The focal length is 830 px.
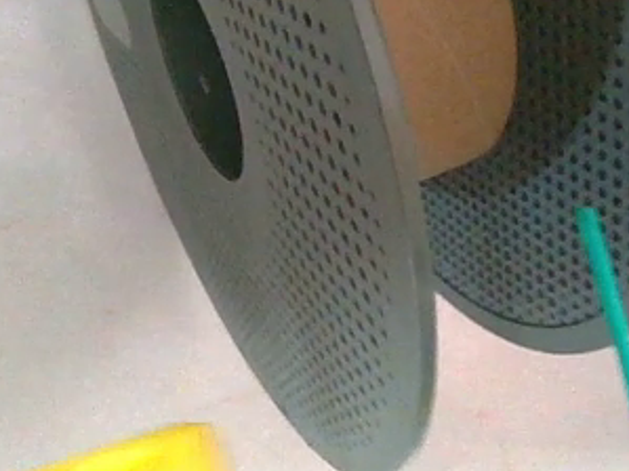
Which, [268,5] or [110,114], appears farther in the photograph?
[110,114]

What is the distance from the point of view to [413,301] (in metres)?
0.110

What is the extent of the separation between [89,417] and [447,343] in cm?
13.3

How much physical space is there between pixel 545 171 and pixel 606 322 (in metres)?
0.033

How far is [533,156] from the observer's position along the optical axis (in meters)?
0.168

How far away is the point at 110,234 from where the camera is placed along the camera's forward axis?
28.6 cm

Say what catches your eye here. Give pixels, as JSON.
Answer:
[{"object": "green cable", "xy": [613, 324]}, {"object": "cardboard core", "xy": [434, 3]}, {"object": "spool", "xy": [253, 76]}]

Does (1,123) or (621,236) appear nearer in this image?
(621,236)

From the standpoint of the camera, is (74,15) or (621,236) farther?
(74,15)

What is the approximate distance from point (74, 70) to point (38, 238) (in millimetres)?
56

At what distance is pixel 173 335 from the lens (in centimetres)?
29.5

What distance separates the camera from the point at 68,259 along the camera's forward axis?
28.2cm

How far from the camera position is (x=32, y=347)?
0.280m

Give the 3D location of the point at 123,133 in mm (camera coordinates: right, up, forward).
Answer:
(-63, 35, 285)

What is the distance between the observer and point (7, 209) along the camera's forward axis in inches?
10.84

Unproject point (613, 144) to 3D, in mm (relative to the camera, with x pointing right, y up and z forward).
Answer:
(55, 17, 147)

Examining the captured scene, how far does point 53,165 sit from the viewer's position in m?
0.279

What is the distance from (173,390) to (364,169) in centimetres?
20.2
